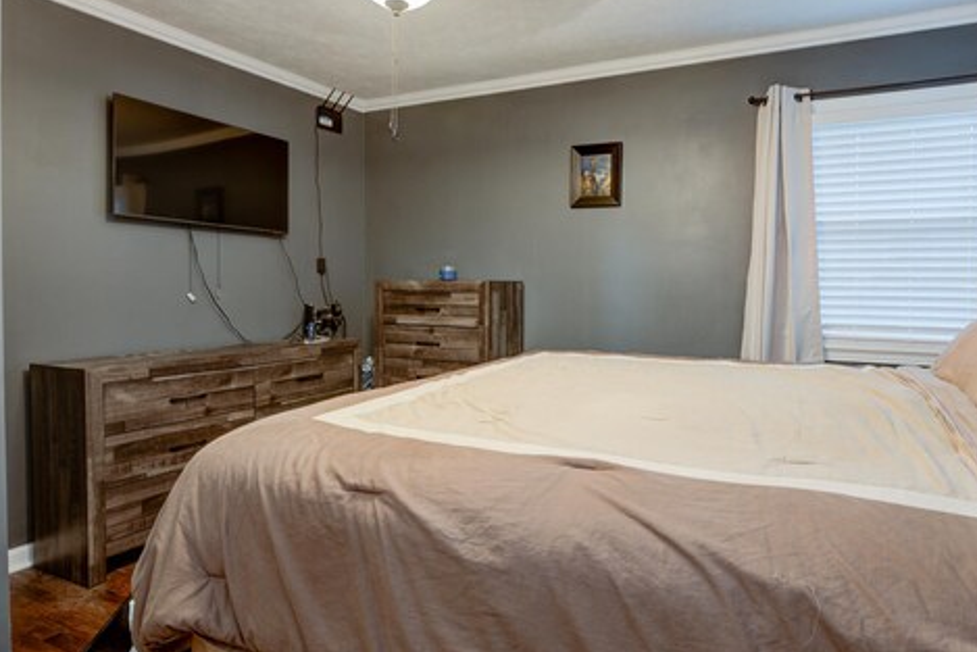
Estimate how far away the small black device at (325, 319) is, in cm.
367.4
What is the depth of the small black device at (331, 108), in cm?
385.9
